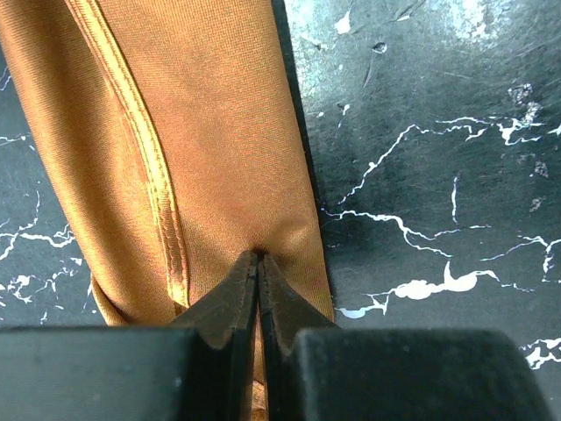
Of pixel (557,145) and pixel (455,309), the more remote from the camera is pixel (455,309).
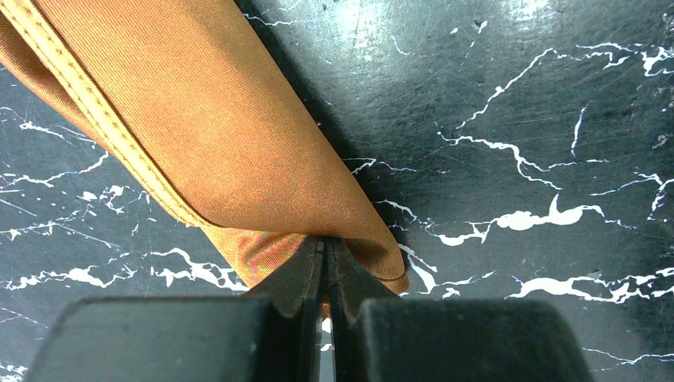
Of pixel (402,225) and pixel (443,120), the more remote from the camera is pixel (402,225).
